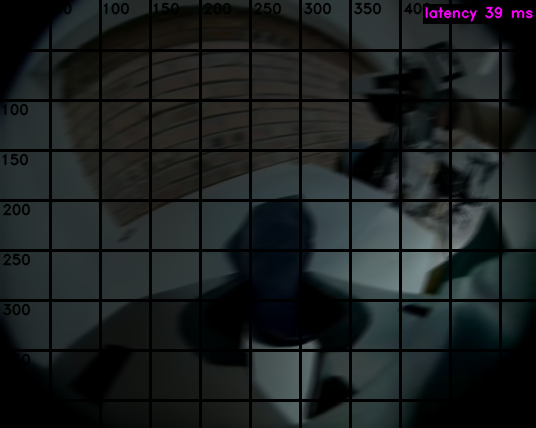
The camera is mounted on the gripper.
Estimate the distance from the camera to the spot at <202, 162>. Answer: 40.5 centimeters
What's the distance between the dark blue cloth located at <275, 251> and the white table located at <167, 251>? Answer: 28.6 centimeters
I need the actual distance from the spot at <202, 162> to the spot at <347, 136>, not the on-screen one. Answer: 89.4 centimeters
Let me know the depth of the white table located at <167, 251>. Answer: 23.7 centimeters
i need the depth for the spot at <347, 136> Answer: 70.6 centimeters
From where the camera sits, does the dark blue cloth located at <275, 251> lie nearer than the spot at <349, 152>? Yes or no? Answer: yes
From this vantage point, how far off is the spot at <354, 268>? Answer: 16.5 centimeters
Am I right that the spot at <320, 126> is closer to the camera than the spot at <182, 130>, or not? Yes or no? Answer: no
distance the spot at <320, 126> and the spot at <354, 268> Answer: 69.6 centimeters
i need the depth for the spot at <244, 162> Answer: 48.5 centimeters
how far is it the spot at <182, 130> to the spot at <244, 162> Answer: 25.3 centimeters
